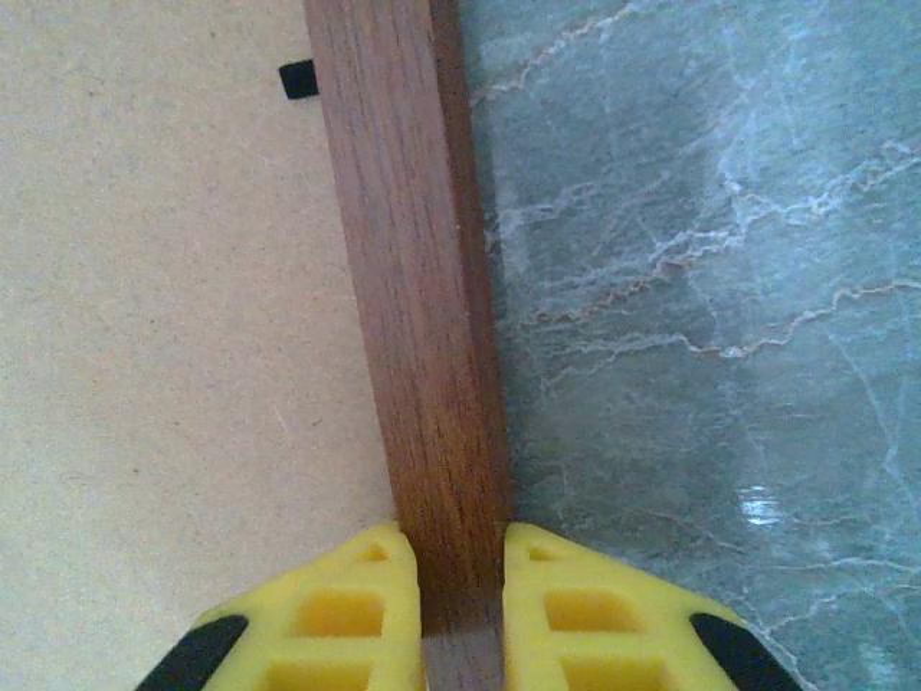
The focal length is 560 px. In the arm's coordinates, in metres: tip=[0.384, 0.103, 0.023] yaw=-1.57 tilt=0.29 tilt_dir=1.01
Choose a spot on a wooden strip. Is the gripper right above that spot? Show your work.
Wooden strip: pixel (389, 58)
Where the gripper would land: (468, 552)
Offset right in the image ≈ -0.009 m
Offset up in the image ≈ 0.074 m
Image right, in the arm's axes = (cos(yaw), sin(yaw)) = (cos(-1.57), sin(-1.57)) = (0.001, -1.000)
Image up, in the arm's axes = (-sin(yaw), cos(yaw)) = (1.000, 0.001)
Move = offset right × image right + offset up × image up = -0.009 × (0.001, -1.000) + 0.074 × (1.000, 0.001) = (0.074, 0.009) m
Target = tip + move = (0.384, 0.103) + (0.074, 0.009) = (0.458, 0.112) m
Length of the move = √(0.074² + 0.009²) = 0.075 m
Lined up (within 0.02 m)? 0.075 ≥ 0.02, so no
